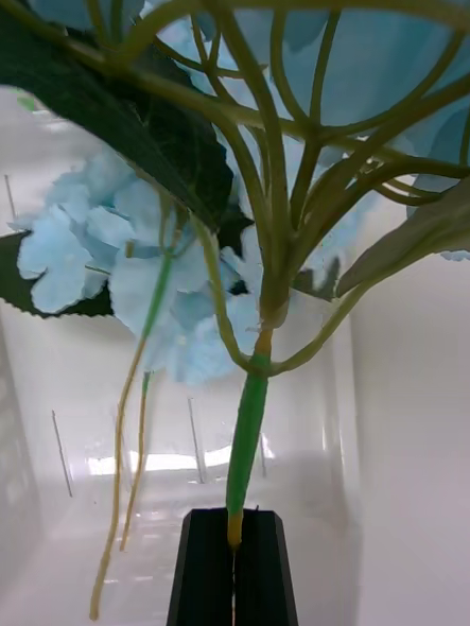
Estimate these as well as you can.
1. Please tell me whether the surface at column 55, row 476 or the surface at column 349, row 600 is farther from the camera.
Given the surface at column 55, row 476 and the surface at column 349, row 600, the farther one from the lens is the surface at column 55, row 476.
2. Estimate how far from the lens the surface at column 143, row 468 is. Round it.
Seen from the camera, the surface at column 143, row 468 lies at a depth of 0.33 m.
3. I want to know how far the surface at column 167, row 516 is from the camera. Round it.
From the viewpoint of this photo, the surface at column 167, row 516 is 0.33 m away.
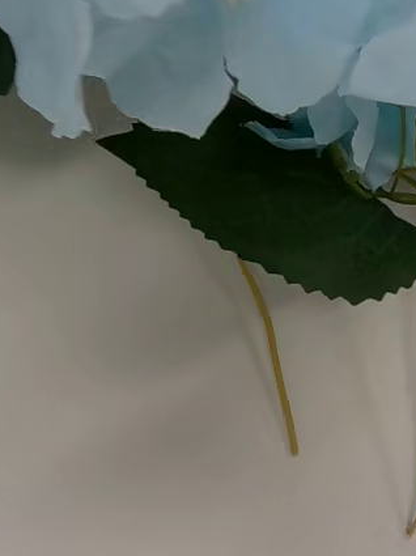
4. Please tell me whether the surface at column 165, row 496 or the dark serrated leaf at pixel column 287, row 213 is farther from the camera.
Given the surface at column 165, row 496 and the dark serrated leaf at pixel column 287, row 213, the farther one from the lens is the surface at column 165, row 496.
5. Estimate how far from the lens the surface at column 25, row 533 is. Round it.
Seen from the camera, the surface at column 25, row 533 lies at a depth of 0.21 m.
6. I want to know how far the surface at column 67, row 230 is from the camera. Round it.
From the viewpoint of this photo, the surface at column 67, row 230 is 0.19 m away.
